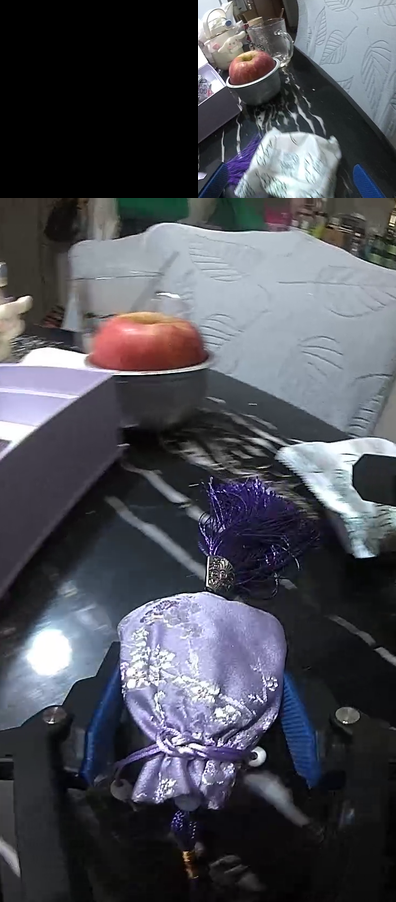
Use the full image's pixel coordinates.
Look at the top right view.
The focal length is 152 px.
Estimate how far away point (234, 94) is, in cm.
26.6
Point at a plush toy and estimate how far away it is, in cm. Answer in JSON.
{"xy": [230, 48], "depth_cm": 36.1}
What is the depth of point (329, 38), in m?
0.39
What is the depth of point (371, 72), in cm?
28.7
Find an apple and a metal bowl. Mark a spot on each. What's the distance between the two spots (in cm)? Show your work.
Apple: at (251, 68), depth ~ 20.7 cm
Metal bowl: at (259, 92), depth ~ 23.0 cm
Offset in the image plane ~ 3.5 cm
Depth offset = 23.0 - 20.7 = 2.3 cm
Distance = sqrt(offset in the image plane**2 + depth offset**2) = sqrt(3.5**2 + 2.3**2) = 4.2 cm
